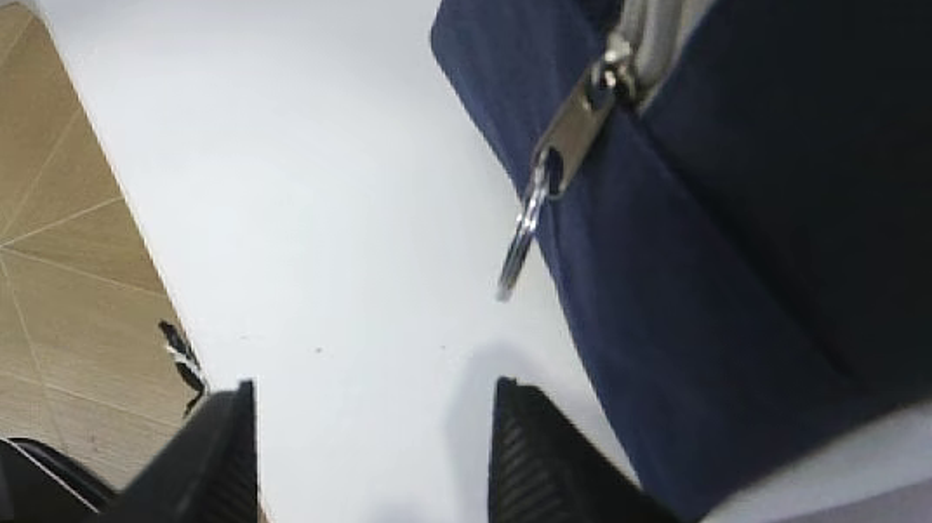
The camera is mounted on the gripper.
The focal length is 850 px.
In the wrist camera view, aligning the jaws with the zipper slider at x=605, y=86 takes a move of 3.4 cm to the right and 4.6 cm up.
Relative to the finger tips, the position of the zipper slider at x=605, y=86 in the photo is higher.
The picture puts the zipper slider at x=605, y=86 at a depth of 12.1 cm.
